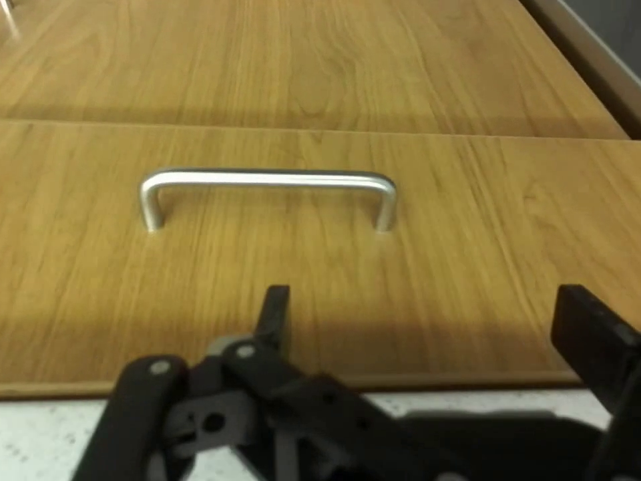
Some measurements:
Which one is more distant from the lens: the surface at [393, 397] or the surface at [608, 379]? the surface at [393, 397]
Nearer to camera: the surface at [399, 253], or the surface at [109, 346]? the surface at [109, 346]
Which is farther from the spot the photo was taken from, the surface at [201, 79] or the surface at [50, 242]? the surface at [201, 79]
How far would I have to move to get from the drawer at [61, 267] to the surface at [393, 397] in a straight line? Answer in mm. approx. 134 mm
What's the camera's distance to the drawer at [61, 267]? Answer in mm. approx. 190 mm
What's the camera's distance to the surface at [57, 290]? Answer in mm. approx. 183 mm
